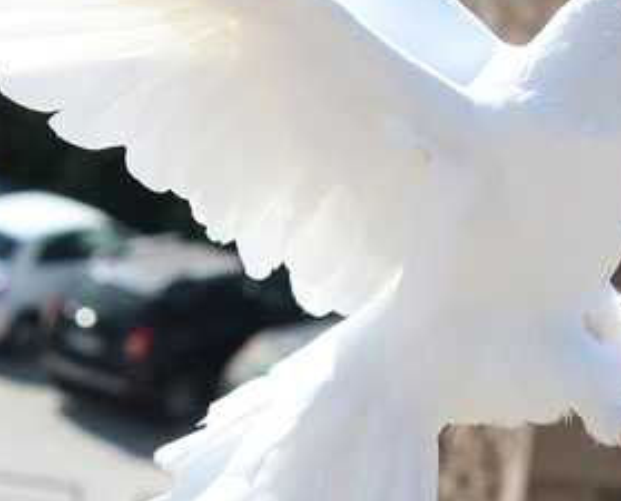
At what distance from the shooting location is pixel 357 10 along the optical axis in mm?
5273

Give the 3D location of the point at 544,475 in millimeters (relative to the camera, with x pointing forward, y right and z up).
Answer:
(10345, 800, -770)

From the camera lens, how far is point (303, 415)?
5105 millimetres

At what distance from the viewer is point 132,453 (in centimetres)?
1977

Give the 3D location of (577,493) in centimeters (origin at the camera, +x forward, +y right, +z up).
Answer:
(1038, 92, -83)

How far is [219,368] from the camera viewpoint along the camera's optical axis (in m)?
20.5

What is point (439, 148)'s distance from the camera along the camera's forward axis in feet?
16.3

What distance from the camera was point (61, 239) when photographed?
21.8 m

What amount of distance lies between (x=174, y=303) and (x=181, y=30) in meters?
15.2

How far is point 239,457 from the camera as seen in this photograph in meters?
5.10

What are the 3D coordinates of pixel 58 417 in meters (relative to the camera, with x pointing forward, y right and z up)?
(20.43, -1.71, -1.13)

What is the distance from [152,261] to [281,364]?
15561 millimetres

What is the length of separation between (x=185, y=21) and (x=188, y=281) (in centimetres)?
1537

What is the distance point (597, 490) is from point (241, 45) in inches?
217

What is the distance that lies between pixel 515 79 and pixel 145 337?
49.7 feet

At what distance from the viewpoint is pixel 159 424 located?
67.1 feet

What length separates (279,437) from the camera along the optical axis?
5089 mm
